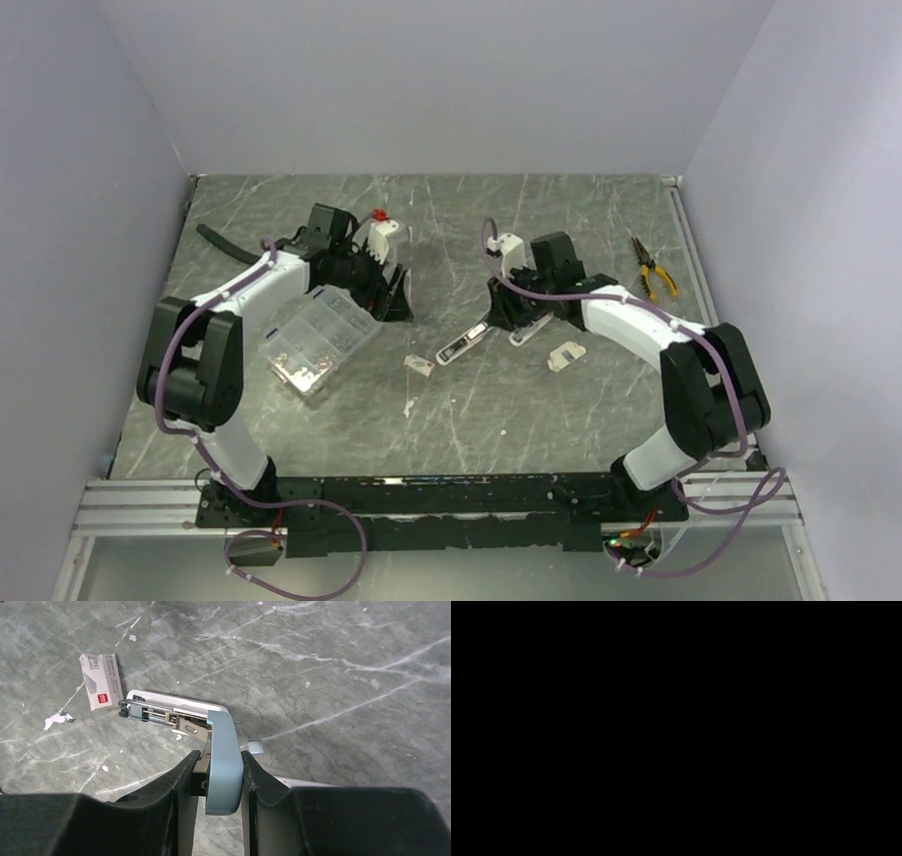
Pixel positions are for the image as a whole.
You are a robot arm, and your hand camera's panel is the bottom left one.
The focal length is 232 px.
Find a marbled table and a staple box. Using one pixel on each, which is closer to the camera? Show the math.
Marbled table: at (330, 660), depth ≈ 19.8 cm
Staple box: at (98, 682), depth ≈ 22.2 cm
Depths: 19.8 < 22.2
Closer: marbled table
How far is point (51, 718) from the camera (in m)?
0.261
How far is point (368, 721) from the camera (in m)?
0.195
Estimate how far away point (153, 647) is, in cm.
23.0
